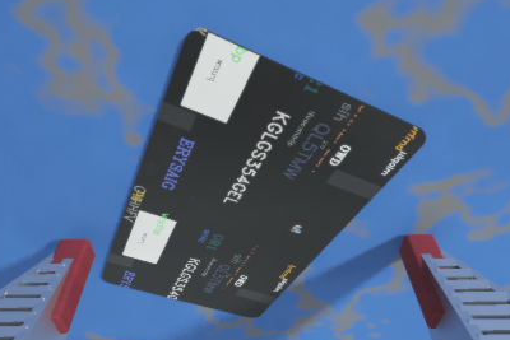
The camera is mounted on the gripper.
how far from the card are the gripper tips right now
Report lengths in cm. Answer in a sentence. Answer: The fingertips are 2.3 centimetres from the card.
